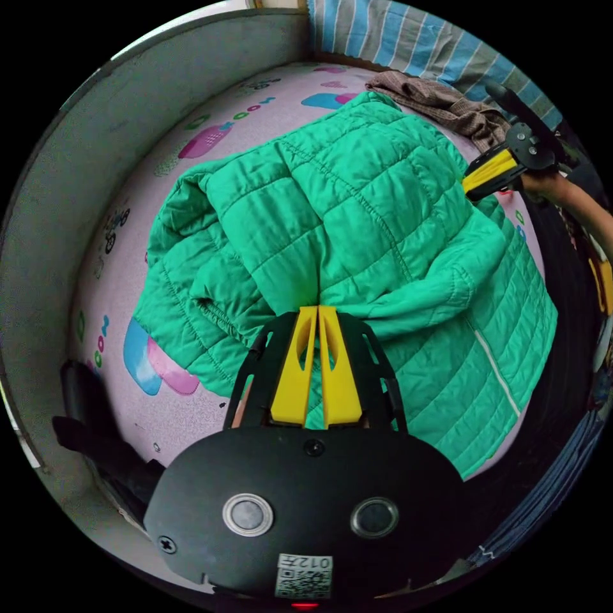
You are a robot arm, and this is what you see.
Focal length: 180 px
**Question:** For this photo, is the surface at (295, 251) or the surface at (283, 423) closer to the camera? Tell me briefly.
**Answer:** The surface at (283, 423).

**Question:** Roughly how far is the surface at (419, 367) from the surface at (178, 270) in the actual scene? Tell me briefly.
**Answer:** Best guess: 24.3 centimetres.

**Question:** How far from the camera would you say the surface at (419, 367) is? Tell me briefly.
**Answer:** Somewhere near 14.1 centimetres.

